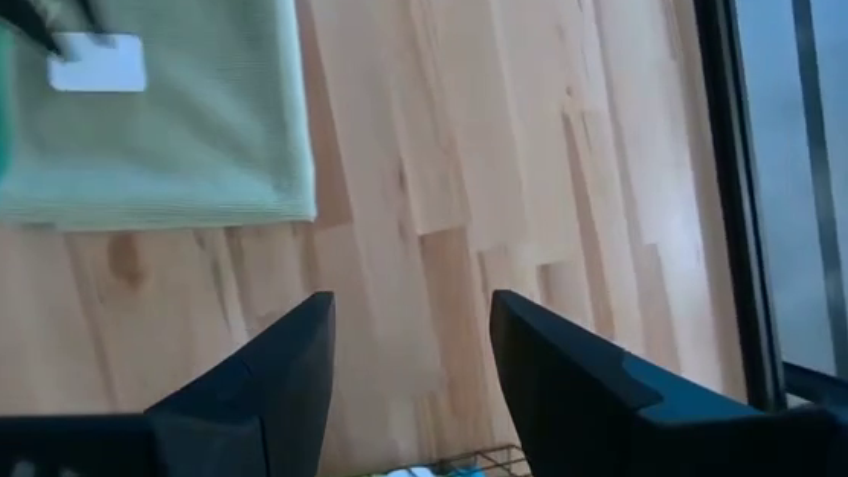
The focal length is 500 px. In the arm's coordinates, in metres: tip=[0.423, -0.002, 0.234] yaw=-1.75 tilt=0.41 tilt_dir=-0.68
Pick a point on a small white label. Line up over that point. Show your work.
Small white label: pixel (99, 63)
Where the gripper would land: (313, 252)
Error right in the picture ≈ -0.135 m
Error up in the picture ≈ 0.120 m
Picture right, in the arm's axes = (cos(yaw), sin(yaw)) = (cos(-1.75), sin(-1.75)) = (-0.178, -0.984)
Picture up, in the arm's axes = (-sin(yaw), cos(yaw)) = (0.984, -0.178)
Move = error right * picture right + error up * picture up = -0.135 * (-0.178, -0.984) + 0.120 * (0.984, -0.178) = (0.142, 0.111) m
Goal = tip + move = (0.423, -0.002) + (0.142, 0.111) = (0.565, 0.109) m
Distance to move = sqrt(0.142^2 + 0.111^2) = 0.180 m
Lined up before moving (within 0.02 m)? 0.180 >= 0.02, so no
